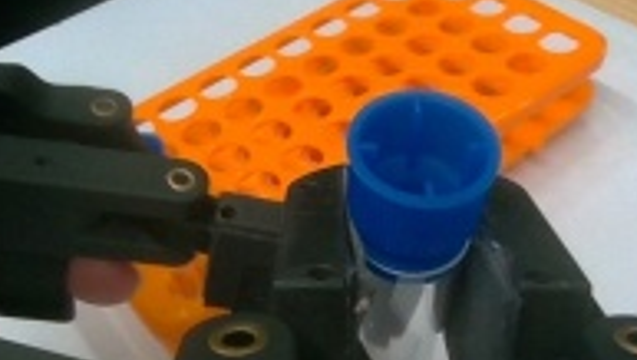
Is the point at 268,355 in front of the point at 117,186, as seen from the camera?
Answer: yes
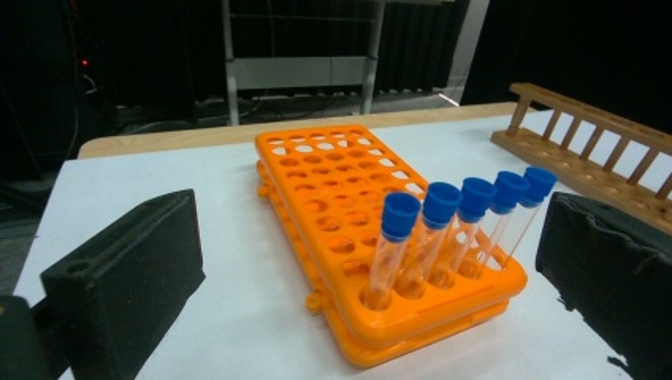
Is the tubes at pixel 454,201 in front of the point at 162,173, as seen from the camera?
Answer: yes
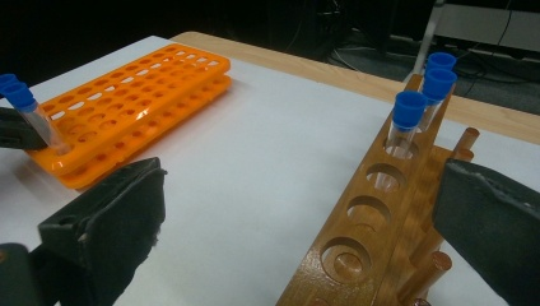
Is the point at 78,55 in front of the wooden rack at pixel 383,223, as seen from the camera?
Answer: no
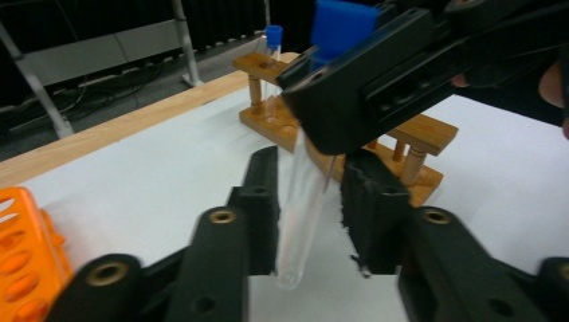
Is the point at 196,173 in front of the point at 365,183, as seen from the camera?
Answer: no
